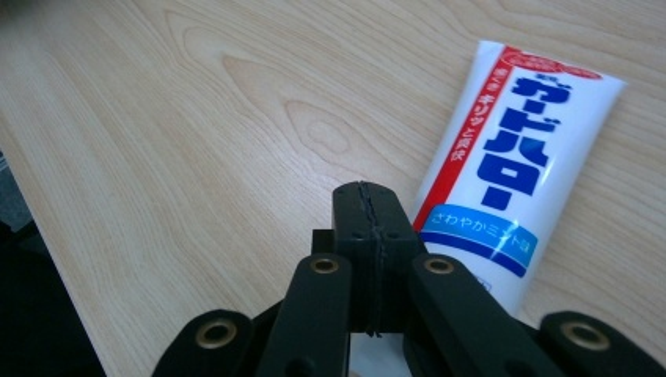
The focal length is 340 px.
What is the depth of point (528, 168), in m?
0.111
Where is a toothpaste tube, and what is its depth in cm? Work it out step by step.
Pixel: (504, 165)
Edges: (443, 140), (565, 197)
Size in pixels = √((565 − 443)² + (197 − 140)²) = 135 px
Actual size ≈ 4.5 cm
Distance from the camera = focal length × actual size / size in pixels = 340 × 4.5 / 135 = 11.3 cm
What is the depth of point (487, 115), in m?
0.125
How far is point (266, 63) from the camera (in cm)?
19.0
